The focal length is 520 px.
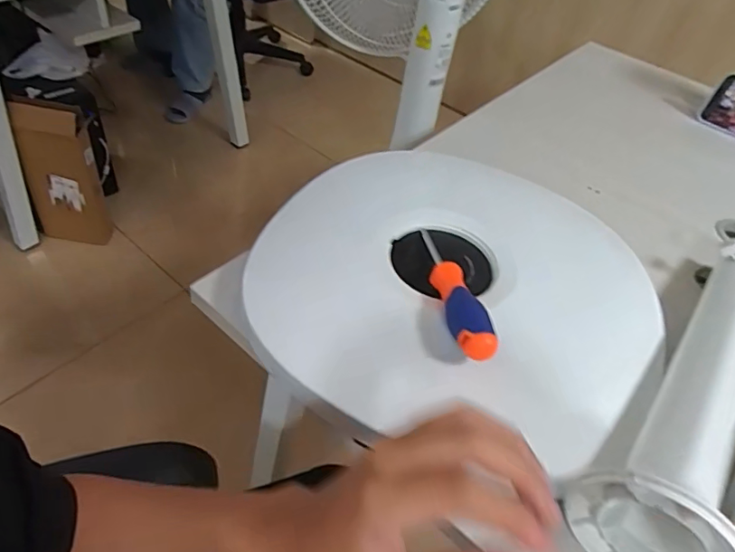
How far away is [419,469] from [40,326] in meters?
1.310

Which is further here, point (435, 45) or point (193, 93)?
point (193, 93)

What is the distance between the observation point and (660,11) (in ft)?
5.517

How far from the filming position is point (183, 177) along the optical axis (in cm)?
177.1

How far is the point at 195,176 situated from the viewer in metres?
1.771

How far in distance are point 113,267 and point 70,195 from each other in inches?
8.62

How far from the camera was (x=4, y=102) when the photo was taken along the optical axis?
1116mm

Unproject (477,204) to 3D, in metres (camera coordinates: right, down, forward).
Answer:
(0.121, -0.079, 0.586)

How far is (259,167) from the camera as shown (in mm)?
1904

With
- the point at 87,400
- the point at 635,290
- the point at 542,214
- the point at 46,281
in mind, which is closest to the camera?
the point at 635,290

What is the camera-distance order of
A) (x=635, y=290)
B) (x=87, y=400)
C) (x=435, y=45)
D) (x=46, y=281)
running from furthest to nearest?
(x=46, y=281)
(x=87, y=400)
(x=435, y=45)
(x=635, y=290)

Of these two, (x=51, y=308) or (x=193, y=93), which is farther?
(x=193, y=93)

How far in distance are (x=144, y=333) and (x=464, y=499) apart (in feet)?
4.056

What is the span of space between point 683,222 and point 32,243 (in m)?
1.495

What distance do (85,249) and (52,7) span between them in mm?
608

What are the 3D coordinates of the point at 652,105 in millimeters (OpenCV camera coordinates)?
(450, -271, 859)

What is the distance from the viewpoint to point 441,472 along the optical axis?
0.789 feet

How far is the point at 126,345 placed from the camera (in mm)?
1275

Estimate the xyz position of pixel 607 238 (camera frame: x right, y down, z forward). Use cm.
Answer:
(26.0, -4.1, 58.8)

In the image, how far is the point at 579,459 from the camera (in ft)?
1.342

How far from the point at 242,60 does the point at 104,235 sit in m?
1.186

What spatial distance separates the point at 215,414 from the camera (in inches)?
48.52

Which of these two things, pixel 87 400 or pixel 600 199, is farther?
pixel 87 400
